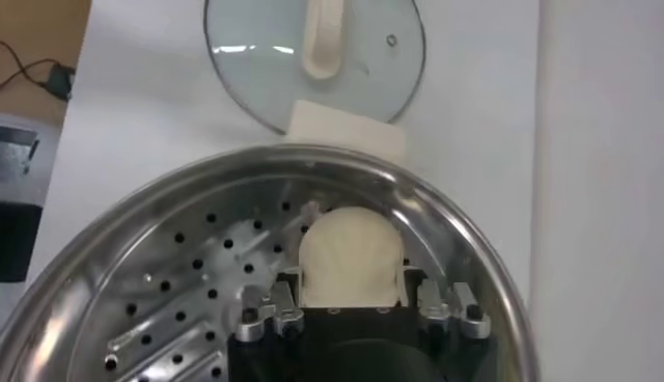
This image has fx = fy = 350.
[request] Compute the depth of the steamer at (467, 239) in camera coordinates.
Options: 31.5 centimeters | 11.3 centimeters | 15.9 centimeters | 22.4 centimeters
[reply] 22.4 centimeters
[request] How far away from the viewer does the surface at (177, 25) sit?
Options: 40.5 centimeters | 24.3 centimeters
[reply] 40.5 centimeters
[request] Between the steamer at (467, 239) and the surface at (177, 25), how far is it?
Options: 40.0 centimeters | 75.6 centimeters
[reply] 40.0 centimeters
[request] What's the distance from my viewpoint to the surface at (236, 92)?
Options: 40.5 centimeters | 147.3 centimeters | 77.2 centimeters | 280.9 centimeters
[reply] 40.5 centimeters
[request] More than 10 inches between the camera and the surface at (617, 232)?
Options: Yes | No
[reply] Yes
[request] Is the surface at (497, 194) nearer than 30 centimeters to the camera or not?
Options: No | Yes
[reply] No
